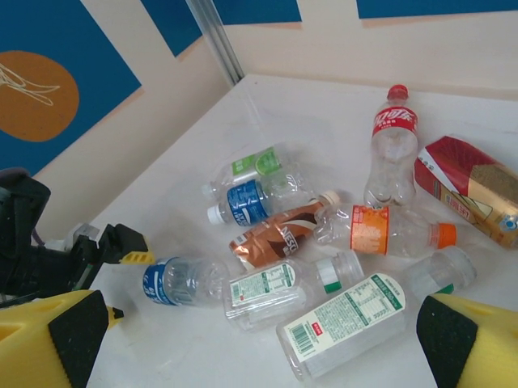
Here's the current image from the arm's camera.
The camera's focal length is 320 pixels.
Prompt: Does the straight-line distance between the gripper's fingertips and the orange cap at (447, 229) exceed 6 in? (Y/N)
Response: Y

Prompt: In this photo, is the gripper on the left or the right side of the bottle at (389, 186)?
Response: left

Prompt: Determine whether a 21 in forward translation of the gripper leaves the fingertips short of the point level with the bottle at (389, 186). (Y/N)
Response: N

